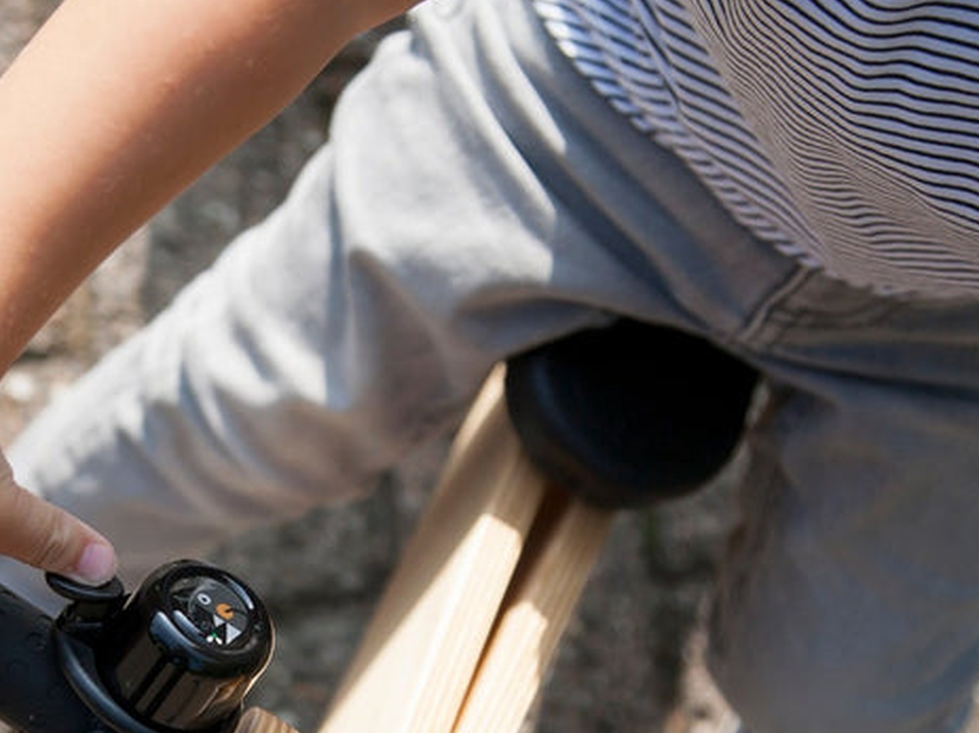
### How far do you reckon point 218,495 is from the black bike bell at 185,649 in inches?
11.5

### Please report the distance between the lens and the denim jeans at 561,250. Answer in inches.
29.8

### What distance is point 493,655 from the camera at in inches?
28.0

